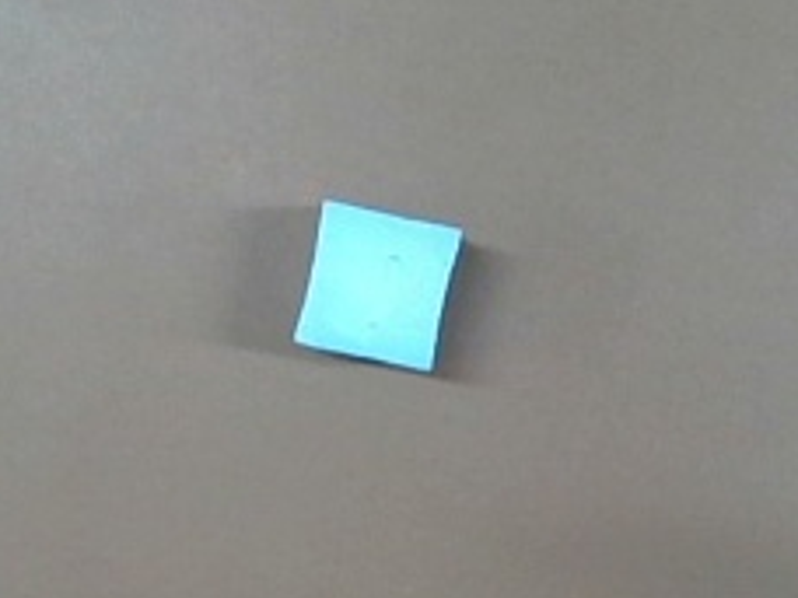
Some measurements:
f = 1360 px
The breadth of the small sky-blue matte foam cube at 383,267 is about 5.7 cm.
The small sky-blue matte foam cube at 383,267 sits 57.7 cm from the camera.
